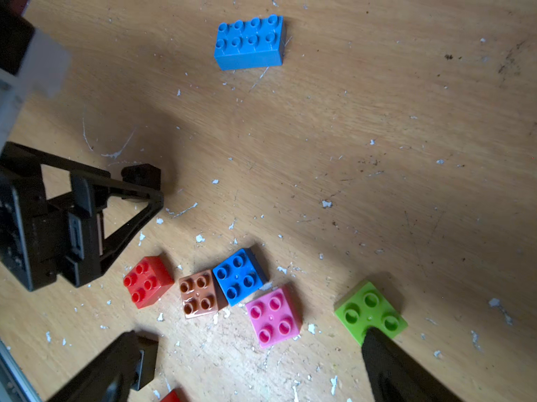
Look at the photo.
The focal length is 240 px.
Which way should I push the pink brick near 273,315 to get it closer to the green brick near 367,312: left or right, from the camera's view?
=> Right.
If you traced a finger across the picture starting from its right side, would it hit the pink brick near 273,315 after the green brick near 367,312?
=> Yes.
